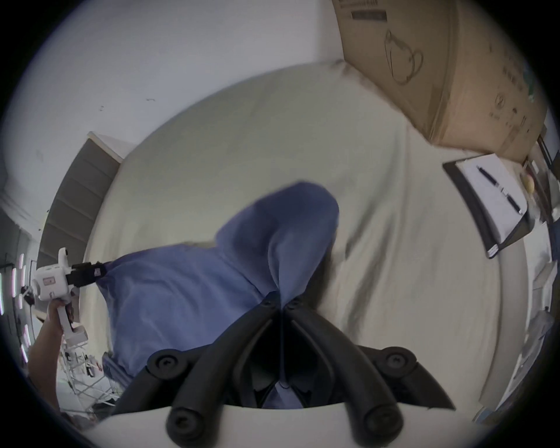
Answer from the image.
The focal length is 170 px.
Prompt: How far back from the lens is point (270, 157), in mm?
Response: About 268 mm.

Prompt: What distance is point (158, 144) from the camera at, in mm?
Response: 517 mm.

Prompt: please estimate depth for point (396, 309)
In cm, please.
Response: The camera is 13.8 cm from point (396, 309).

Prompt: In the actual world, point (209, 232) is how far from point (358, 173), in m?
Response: 0.239 m or so.

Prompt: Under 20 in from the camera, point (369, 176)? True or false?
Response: True

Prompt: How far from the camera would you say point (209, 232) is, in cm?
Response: 24.4 cm.

